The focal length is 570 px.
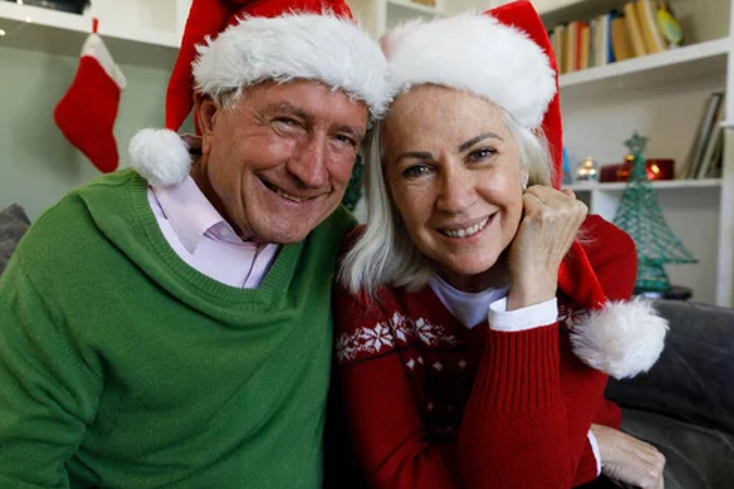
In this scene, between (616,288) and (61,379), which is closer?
(61,379)

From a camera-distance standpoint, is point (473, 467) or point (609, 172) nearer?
point (473, 467)

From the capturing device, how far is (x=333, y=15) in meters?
0.95

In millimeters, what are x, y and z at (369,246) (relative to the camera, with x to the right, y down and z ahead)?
(4, 4, 1050)

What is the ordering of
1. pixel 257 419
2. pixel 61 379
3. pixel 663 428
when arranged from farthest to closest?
pixel 663 428 > pixel 257 419 > pixel 61 379

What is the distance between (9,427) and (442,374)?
70cm

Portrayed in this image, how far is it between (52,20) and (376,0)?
1.46 metres

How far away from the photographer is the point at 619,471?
40.8 inches

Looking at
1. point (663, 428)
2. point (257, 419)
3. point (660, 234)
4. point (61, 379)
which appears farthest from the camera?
point (660, 234)

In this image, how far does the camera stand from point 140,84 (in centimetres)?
267

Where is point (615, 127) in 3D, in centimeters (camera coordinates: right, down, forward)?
(129, -61, 303)

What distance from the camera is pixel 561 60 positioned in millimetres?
2984

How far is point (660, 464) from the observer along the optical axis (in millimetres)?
1060

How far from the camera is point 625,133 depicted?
299cm

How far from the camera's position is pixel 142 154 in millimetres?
888

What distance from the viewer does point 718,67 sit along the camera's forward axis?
254 cm

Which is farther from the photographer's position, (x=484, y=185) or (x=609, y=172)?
(x=609, y=172)

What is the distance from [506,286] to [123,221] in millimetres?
667

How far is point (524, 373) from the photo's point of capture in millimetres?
873

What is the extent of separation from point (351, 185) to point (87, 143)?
1.09 metres

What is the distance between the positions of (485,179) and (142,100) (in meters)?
2.22

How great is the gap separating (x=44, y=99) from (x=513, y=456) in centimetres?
241

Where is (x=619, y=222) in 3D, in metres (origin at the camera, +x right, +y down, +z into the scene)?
(1.05, -0.09, 2.43)
